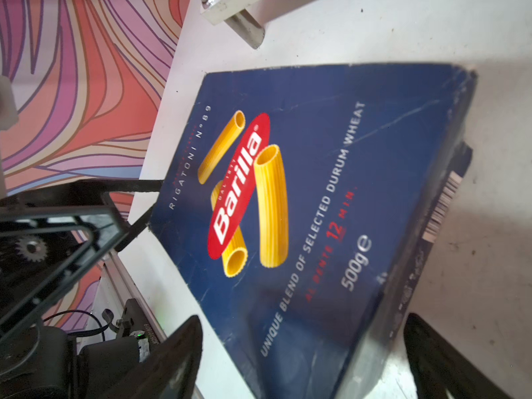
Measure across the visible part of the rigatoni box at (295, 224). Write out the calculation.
Physical size ≈ 13.9 cm
Edge pixels: (239, 372), (357, 65)
Size in the image = √((357 − 239)² + (372 − 65)²) = 329 px
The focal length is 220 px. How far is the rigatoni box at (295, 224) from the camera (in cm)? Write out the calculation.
Distance from the camera = focal length × physical size ÷ size in the image = 220 × 13.9 ÷ 329 = 9.3 cm
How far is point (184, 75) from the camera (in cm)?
41.4
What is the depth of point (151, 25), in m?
0.485
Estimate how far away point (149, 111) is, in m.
0.514
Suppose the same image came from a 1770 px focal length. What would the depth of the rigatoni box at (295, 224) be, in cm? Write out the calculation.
Distance from the camera = focal length × physical size ÷ size in the image = 1770 × 13.9 ÷ 329 = 74.8 cm
